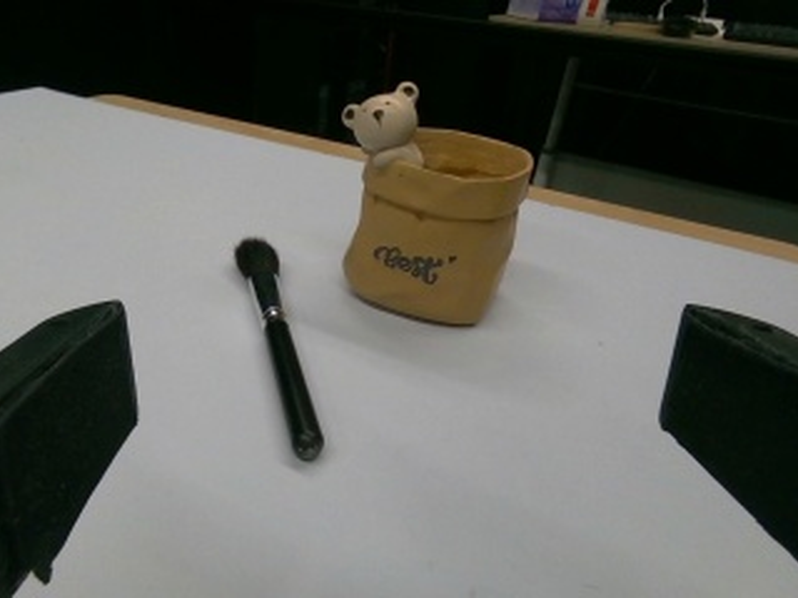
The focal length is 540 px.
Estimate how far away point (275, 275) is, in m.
0.28
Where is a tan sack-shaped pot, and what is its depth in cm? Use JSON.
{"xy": [432, 245], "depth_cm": 24.5}
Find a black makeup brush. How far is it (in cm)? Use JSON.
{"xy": [255, 255], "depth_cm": 29.0}
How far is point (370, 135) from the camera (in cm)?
23.5
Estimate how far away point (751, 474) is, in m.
0.07
